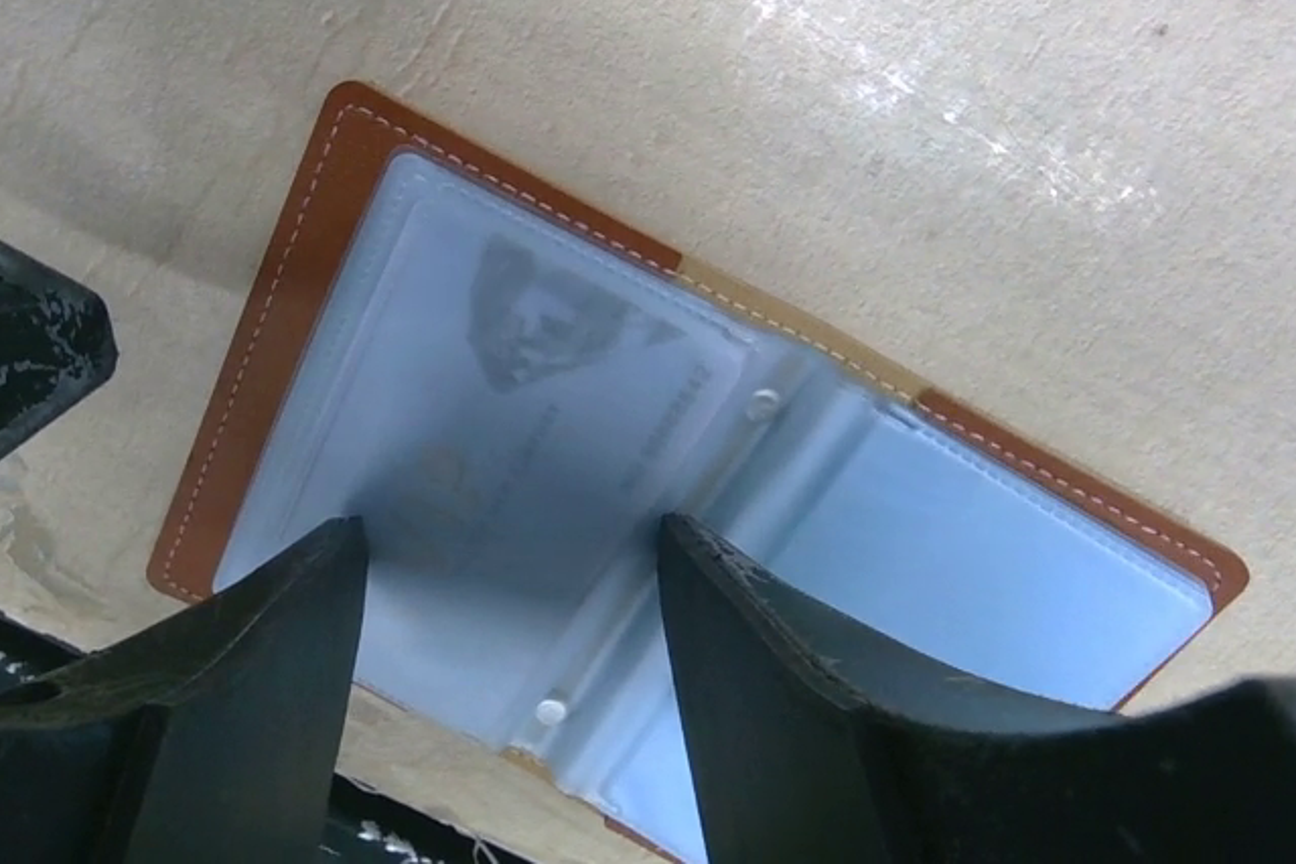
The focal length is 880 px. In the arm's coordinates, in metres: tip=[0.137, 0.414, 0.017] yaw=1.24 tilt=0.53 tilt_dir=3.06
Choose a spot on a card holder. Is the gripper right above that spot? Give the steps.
Card holder: pixel (506, 386)
Going straight down, the gripper lands at: (513, 531)
Error right in the picture ~ -0.001 m
Error up in the picture ~ 0.026 m
Picture right, in the arm's axes = (cos(yaw), sin(yaw)) = (cos(1.24), sin(1.24)) = (0.325, 0.946)
Picture up, in the arm's axes = (-sin(yaw), cos(yaw)) = (-0.946, 0.325)
Move = error right * picture right + error up * picture up = -0.001 * (0.325, 0.946) + 0.026 * (-0.946, 0.325) = (-0.025, 0.008) m
Goal = tip + move = (0.137, 0.414) + (-0.025, 0.008) = (0.112, 0.422) m
Length of the move = sqrt((-0.025)**2 + 0.008**2) = 0.026 m
Lined up (within 0.02 m)? 0.026 >= 0.02, so no
